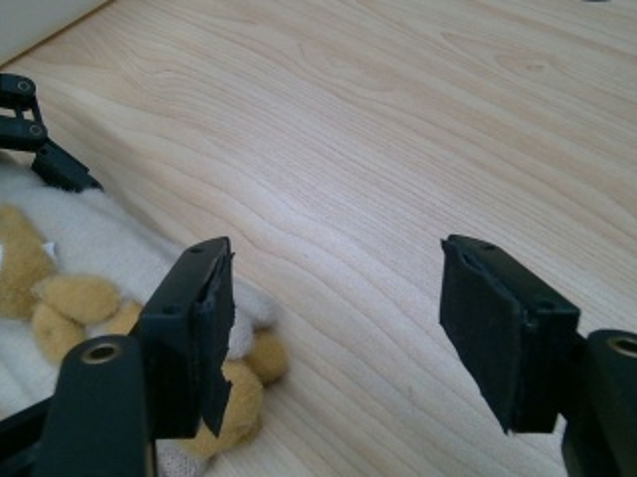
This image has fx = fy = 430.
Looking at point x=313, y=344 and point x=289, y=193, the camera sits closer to point x=313, y=344.
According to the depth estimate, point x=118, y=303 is 16.1 centimeters from the camera.
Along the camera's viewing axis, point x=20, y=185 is 19.5 centimeters out.
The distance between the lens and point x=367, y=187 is 22.4 centimeters.
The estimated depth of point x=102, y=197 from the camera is 21.0 centimeters.
